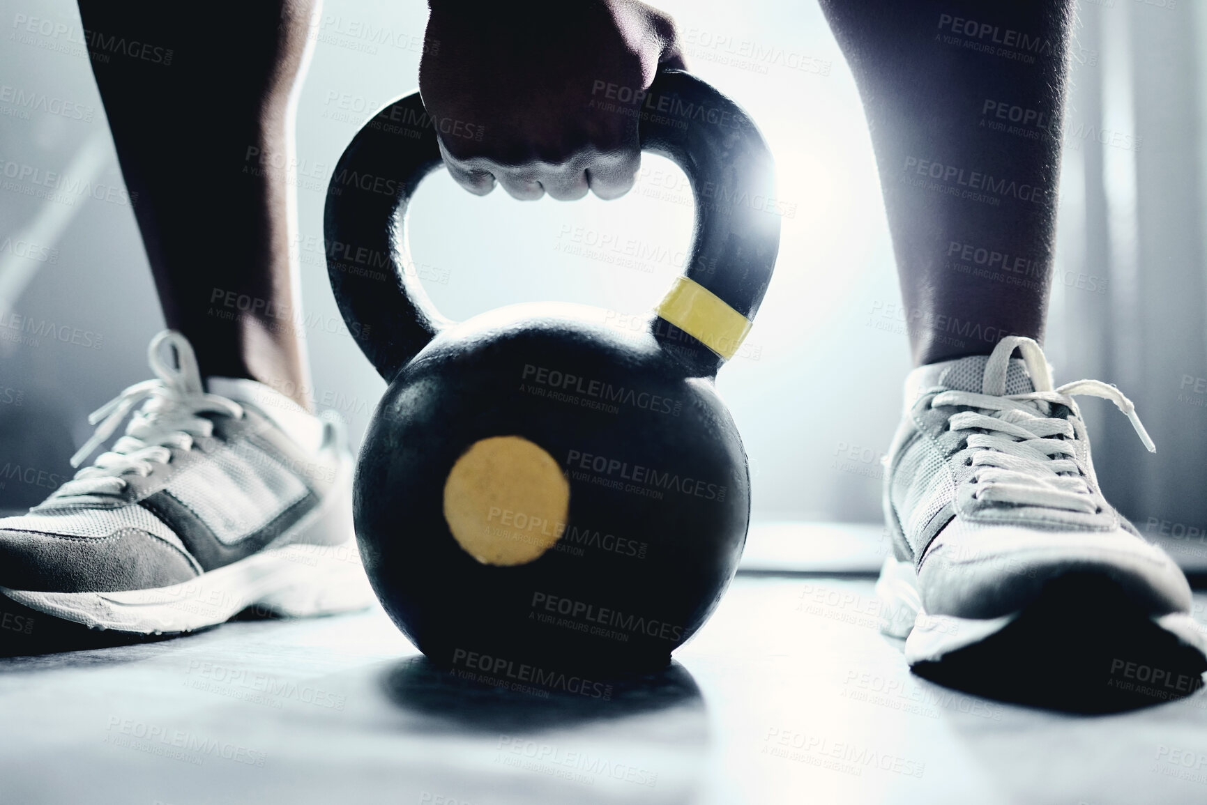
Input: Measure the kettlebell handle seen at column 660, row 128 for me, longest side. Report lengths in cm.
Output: Best guess, 19.5 centimeters.
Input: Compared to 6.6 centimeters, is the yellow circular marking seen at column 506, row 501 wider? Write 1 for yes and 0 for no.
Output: 0
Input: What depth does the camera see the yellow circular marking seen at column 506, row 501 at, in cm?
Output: Maybe 43.9 centimeters.
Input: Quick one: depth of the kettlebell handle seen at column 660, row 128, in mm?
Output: Around 485 millimeters.
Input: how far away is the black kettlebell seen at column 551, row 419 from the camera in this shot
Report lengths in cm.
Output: Close to 44.1 centimeters.
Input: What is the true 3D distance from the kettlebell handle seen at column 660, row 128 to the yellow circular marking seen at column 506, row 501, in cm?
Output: About 17.6 centimeters, straight-line.
